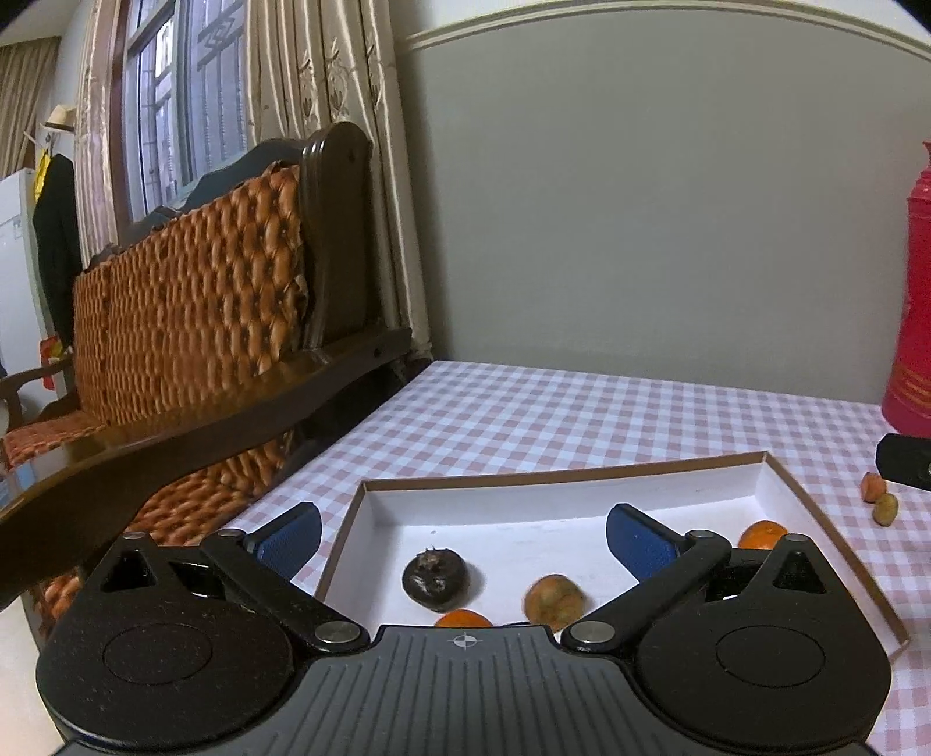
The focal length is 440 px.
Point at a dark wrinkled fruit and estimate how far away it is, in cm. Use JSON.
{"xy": [434, 579], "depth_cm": 25.0}
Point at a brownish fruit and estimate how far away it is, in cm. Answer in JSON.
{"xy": [553, 599], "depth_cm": 22.8}
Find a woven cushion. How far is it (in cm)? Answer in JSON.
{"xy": [204, 280], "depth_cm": 66.5}
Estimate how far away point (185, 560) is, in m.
0.08
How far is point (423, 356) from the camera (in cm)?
71.0
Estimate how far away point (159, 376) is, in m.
0.79
